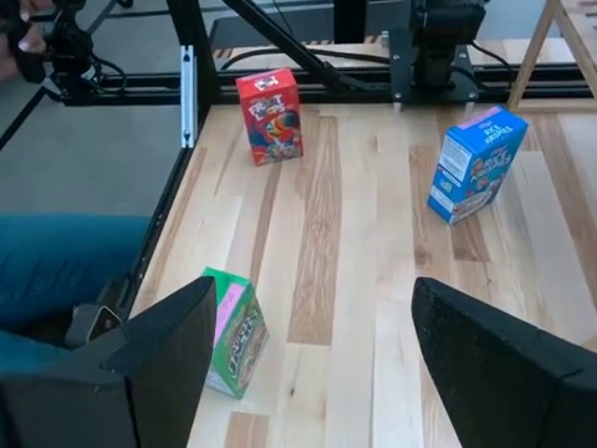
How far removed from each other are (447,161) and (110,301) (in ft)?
1.330

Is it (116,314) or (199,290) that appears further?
(116,314)

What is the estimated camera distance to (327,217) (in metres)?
0.531

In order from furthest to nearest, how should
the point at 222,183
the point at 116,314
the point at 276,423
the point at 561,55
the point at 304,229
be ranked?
the point at 561,55, the point at 222,183, the point at 304,229, the point at 116,314, the point at 276,423

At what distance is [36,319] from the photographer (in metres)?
0.616

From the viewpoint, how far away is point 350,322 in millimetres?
437

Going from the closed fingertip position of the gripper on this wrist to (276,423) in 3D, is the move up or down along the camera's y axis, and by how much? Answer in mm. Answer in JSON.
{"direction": "down", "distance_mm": 171}

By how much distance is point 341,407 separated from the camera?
385 millimetres

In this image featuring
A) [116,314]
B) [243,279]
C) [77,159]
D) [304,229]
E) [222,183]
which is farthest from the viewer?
[77,159]

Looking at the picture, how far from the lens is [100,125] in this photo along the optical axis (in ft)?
6.920

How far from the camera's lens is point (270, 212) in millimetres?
545

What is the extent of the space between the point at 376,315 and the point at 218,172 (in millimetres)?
313

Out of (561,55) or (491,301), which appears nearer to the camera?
(491,301)

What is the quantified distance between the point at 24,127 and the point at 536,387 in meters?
2.674

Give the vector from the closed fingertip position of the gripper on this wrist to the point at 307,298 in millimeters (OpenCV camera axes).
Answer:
(5, 65, 351)

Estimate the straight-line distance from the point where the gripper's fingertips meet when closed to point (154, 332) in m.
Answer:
0.049

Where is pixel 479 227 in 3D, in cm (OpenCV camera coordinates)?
(22.1, 0.4, 50.3)

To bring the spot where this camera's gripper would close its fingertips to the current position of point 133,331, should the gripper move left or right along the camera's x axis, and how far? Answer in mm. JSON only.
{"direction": "left", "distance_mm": 35}

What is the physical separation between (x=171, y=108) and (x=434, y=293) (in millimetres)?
2257

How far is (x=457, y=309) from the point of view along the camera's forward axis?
3.36 inches

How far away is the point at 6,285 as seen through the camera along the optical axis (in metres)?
0.589

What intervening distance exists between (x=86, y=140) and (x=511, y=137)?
211.6cm

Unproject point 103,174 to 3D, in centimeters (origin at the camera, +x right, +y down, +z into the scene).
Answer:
(-92.7, -23.3, 186.1)

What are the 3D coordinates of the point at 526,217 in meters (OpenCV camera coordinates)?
(0.280, -0.008, 0.507)

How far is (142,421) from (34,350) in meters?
0.612

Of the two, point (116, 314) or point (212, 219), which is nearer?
point (116, 314)

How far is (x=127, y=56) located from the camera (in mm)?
2535
